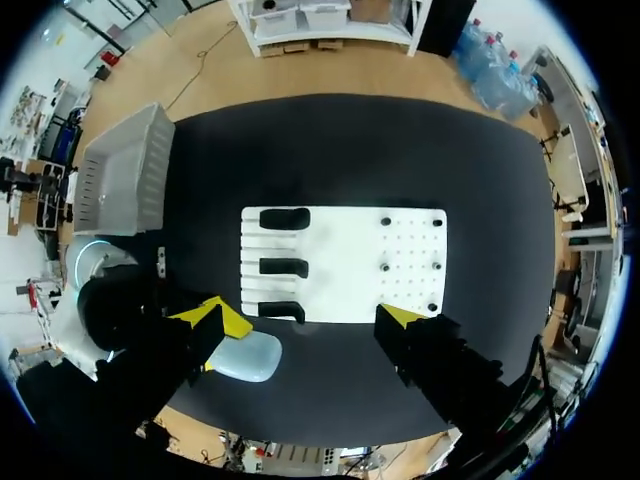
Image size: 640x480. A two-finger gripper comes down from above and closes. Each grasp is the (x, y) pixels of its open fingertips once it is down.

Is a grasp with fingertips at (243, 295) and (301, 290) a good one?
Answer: No

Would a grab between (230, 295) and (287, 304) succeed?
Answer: No

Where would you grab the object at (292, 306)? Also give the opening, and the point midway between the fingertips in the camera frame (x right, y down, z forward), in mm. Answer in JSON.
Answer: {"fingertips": [[283, 320], [284, 293]], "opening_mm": 39, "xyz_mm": [-31, 100, 271]}

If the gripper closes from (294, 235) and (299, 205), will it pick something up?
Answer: Yes

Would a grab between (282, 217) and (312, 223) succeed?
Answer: No

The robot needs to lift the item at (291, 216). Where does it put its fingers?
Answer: [[286, 238], [287, 203]]

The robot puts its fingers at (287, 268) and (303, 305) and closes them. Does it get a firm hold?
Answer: No

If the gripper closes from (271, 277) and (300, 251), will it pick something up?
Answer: No

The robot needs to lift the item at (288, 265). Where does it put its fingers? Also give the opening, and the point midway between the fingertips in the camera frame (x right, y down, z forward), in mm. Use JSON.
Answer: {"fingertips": [[286, 280], [287, 249]], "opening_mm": 41, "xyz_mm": [-27, 42, 274]}

